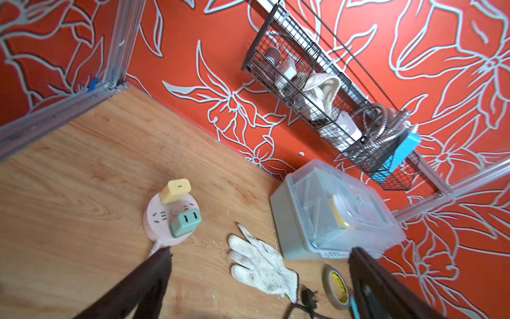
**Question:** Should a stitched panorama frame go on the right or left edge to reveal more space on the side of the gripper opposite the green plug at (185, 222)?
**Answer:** Right.

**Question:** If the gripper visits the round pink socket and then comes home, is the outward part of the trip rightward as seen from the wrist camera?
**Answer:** No.

